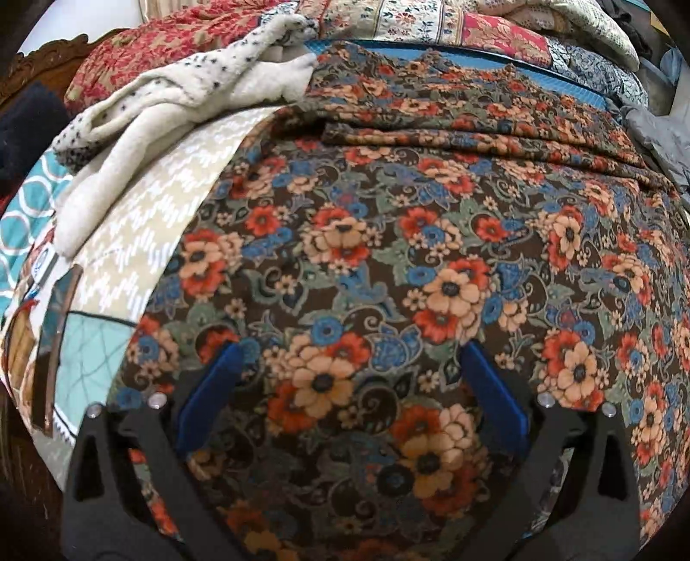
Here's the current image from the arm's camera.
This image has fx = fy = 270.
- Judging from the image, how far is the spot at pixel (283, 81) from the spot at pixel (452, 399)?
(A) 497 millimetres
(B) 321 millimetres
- B
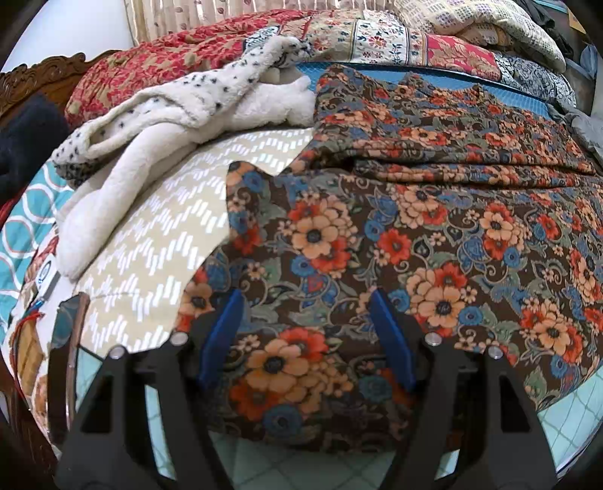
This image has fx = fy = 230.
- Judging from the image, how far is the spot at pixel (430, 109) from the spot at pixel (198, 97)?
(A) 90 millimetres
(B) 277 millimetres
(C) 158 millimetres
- B
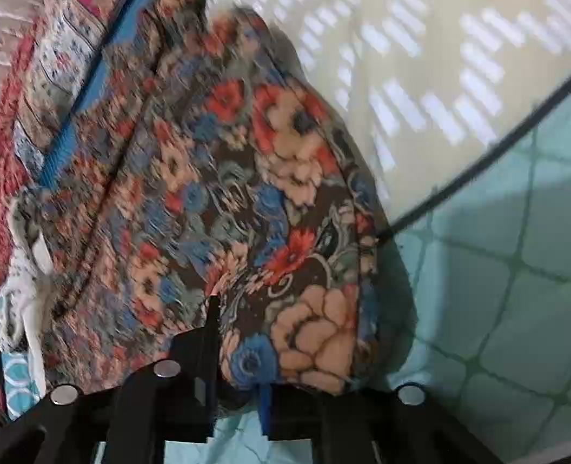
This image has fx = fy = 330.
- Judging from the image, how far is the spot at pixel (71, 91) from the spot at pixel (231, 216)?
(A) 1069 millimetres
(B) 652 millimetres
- B
